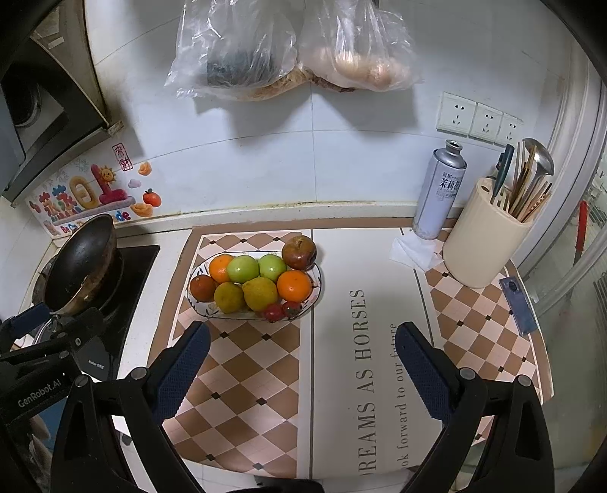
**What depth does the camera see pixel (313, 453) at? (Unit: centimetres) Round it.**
26 centimetres.

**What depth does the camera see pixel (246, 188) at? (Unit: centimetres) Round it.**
52 centimetres.

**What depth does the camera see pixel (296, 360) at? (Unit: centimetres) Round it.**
37 centimetres.

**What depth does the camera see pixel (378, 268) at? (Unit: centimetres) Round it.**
47 centimetres.

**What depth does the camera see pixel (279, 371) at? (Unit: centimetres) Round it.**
36 centimetres.

